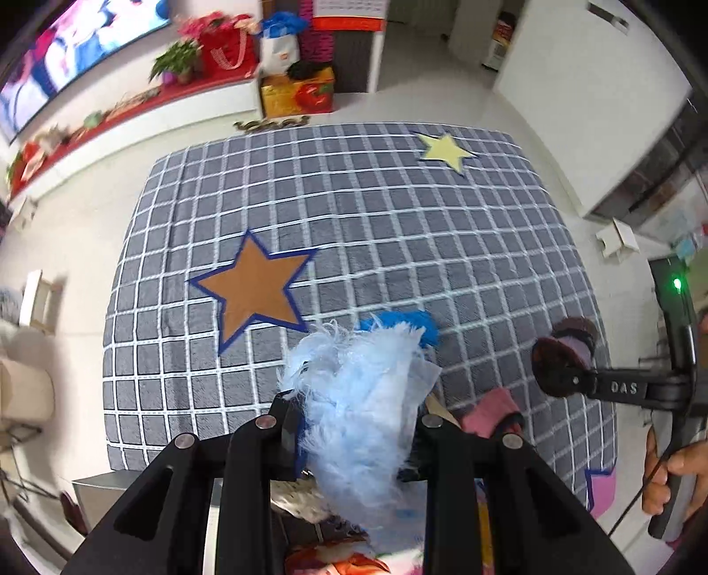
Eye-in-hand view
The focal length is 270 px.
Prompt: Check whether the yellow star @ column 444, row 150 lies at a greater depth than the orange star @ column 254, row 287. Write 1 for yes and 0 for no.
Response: 1

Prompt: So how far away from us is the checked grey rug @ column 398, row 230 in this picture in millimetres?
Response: It's roughly 318 mm from the lens.

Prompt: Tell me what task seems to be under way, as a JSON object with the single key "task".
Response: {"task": "picking up or moving a fluffy light blue item with a gripper"}

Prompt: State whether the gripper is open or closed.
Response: The gripper is partly open, with a fluffy light blue item between its jaws.

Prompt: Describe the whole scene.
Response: An indoor room with a pale, shiny floor is seen from above, with a grey checked cloth decorated with star shapes in the middle. A black gripper at the bottom has a fluffy light blue item between its jaws, and a hand holds another black device at the right. Behind the cloth are a lit screen, a red ledge with a plant and decorations, and some bags.

